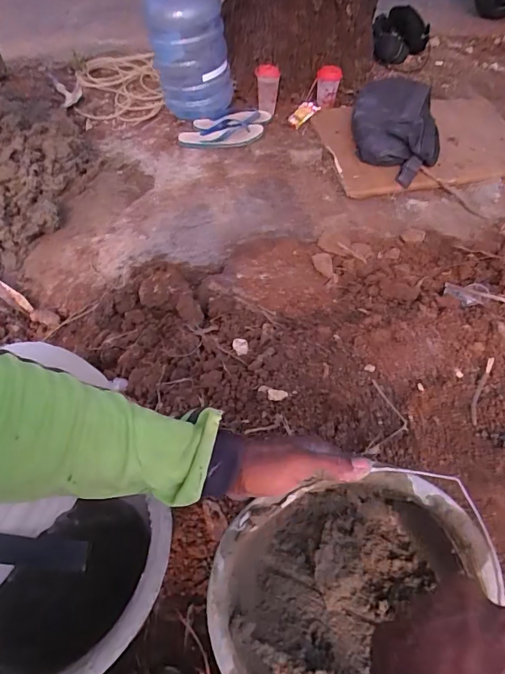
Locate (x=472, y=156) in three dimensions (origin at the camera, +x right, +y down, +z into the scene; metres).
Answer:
(0.754, -0.616, 1.529)

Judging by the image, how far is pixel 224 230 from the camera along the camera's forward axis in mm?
1322

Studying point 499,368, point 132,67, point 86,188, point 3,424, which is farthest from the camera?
point 132,67

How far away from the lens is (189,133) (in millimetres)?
1569

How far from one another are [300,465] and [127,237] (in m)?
1.059

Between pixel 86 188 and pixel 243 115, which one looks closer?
pixel 86 188

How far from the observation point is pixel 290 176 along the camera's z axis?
1.440 metres

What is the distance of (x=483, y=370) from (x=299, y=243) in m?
0.648

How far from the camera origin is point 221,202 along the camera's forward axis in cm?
138.6

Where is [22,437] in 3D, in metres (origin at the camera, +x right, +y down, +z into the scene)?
(-0.166, 0.073, 0.323)

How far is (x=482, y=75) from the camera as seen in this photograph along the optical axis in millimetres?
1933

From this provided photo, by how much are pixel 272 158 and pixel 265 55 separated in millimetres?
548

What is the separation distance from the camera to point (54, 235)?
48.88 inches

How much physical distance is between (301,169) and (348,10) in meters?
0.563

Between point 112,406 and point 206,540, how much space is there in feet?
1.145

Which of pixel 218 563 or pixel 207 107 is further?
pixel 207 107

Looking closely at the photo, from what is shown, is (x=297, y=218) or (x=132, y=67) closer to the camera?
(x=297, y=218)

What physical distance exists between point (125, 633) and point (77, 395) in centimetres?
23.8

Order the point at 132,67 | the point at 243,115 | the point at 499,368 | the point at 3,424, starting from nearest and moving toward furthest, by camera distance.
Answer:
the point at 3,424 < the point at 499,368 < the point at 243,115 < the point at 132,67

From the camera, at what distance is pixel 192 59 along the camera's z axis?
1.576m

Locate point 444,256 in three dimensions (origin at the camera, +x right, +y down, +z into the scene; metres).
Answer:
(0.510, -0.213, 1.185)

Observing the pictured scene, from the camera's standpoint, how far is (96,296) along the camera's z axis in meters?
1.114

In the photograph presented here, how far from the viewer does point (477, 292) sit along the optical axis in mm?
1002
